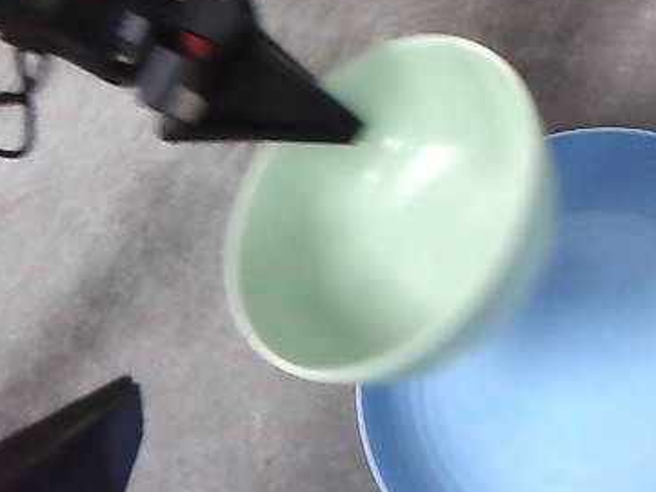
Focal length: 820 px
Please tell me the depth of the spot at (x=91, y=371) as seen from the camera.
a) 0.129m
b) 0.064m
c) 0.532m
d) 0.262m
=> c
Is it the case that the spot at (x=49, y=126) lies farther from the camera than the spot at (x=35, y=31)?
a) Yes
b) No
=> a
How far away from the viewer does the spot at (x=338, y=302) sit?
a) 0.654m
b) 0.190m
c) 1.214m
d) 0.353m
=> d
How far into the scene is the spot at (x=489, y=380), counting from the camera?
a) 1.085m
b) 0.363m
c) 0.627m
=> b
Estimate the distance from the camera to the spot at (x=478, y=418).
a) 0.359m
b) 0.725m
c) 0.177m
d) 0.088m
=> a
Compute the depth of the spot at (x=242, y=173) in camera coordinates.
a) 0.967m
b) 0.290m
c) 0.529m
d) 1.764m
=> c
